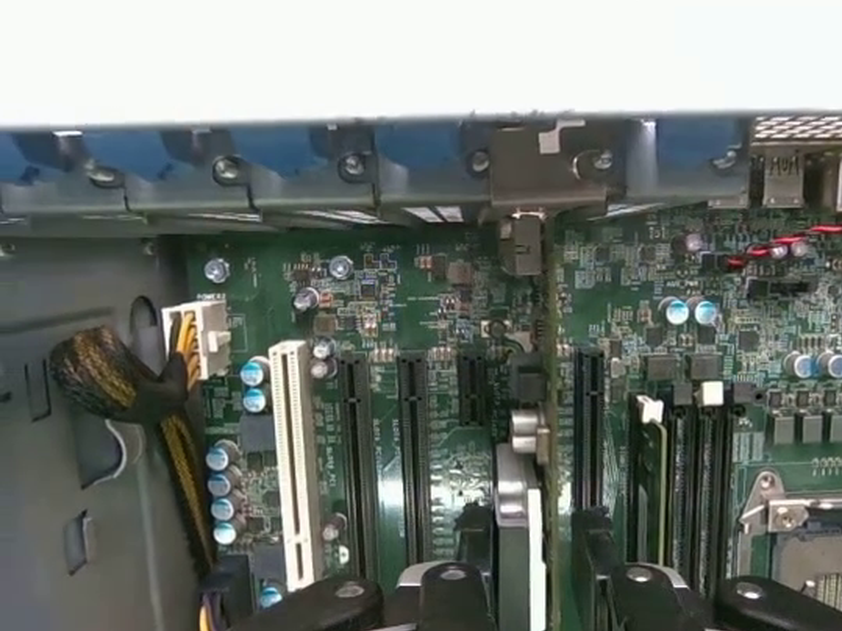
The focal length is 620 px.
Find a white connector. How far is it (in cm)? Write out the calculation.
Location: (210, 311)
Opposite edges: (191, 302), (204, 380)
Size in the image = sqrt((204 - 191)**2 + (380 - 302)**2) = 79 px
Physical size ~ 2.5 cm
Depth = focal length * physical size / size in the image = 620 * 2.5 / 79 = 19.6 cm
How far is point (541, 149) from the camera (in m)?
0.101
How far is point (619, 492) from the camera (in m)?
0.224
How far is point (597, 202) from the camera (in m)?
0.104
